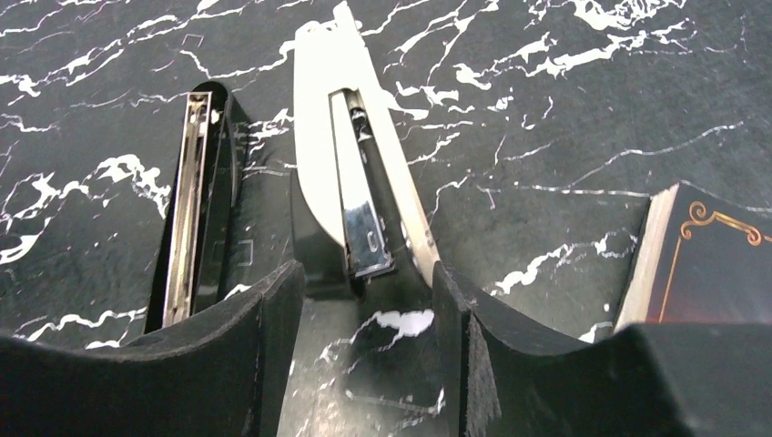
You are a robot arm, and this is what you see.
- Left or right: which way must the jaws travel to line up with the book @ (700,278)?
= right
